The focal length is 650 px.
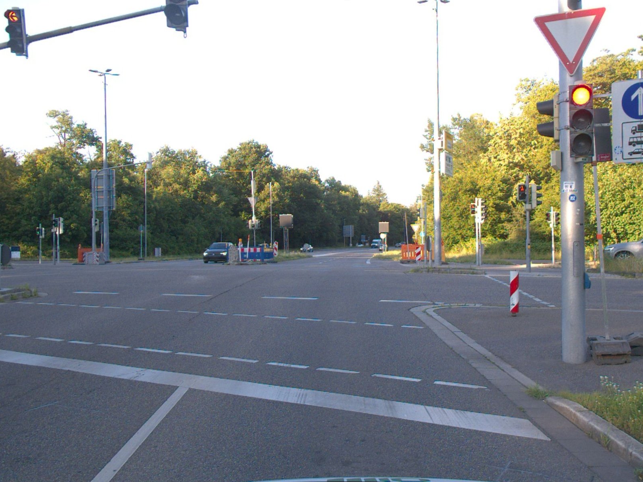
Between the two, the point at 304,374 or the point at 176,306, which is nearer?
the point at 304,374

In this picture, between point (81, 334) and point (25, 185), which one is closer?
point (81, 334)

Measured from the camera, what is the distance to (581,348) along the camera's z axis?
7.66m

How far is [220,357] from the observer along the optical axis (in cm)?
829

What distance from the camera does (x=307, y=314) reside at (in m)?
12.5

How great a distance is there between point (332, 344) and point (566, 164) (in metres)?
3.89

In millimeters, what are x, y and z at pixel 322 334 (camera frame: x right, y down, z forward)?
(16, 1379, 10035)

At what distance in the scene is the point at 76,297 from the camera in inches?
683

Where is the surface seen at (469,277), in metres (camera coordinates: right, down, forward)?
(4.92, 1.17, 21.46)

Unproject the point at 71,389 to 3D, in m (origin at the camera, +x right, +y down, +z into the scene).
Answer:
(-2.54, 1.44, 6.69)

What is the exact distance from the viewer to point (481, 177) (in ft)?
208

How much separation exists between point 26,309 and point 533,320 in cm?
1068

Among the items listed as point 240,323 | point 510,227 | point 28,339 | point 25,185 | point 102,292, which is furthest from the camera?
point 25,185

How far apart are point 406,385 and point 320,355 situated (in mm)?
1929

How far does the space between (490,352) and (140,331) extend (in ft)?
18.3

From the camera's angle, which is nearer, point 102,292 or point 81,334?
point 81,334

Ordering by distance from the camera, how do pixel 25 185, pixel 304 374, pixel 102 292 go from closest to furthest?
pixel 304 374
pixel 102 292
pixel 25 185

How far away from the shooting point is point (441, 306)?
13865mm

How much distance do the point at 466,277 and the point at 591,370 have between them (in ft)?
47.5

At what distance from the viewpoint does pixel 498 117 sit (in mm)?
67889

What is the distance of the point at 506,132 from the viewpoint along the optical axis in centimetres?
6667

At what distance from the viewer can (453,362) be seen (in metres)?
7.78

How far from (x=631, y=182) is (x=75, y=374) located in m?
43.7
